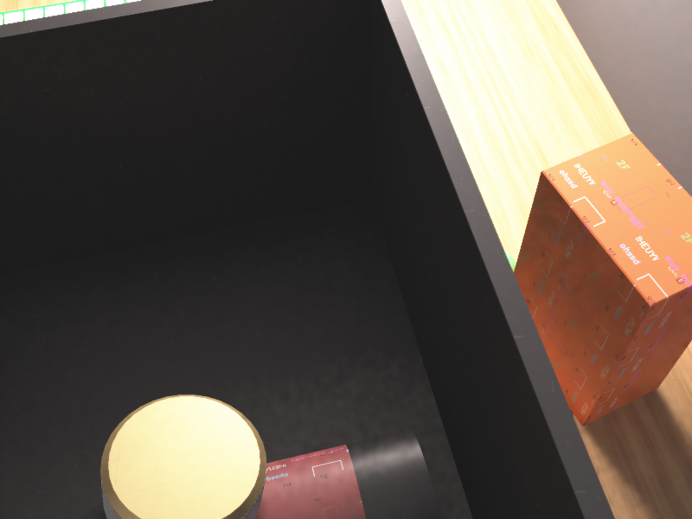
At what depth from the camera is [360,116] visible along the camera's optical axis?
57.3 centimetres

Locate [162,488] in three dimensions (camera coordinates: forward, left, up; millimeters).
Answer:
(409, 92, -115)

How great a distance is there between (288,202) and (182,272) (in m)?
0.097

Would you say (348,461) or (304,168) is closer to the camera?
(348,461)

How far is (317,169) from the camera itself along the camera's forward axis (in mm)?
609

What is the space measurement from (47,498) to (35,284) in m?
0.169

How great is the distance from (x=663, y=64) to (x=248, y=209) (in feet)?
1.098

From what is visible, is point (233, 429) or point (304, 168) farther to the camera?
point (304, 168)

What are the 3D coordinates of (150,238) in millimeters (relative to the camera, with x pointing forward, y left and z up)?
(632, 151, 16)

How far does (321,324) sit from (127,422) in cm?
19.4

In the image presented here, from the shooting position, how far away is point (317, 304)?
60.4 cm

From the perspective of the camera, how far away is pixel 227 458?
0.427m

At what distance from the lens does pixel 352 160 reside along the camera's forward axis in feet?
2.003

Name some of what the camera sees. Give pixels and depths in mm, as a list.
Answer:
- box (609, 274): 438 mm

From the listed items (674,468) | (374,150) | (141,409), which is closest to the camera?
(141,409)

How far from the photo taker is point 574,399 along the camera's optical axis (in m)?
0.543

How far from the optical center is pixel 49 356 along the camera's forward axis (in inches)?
23.09

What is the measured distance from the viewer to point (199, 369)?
0.578 meters
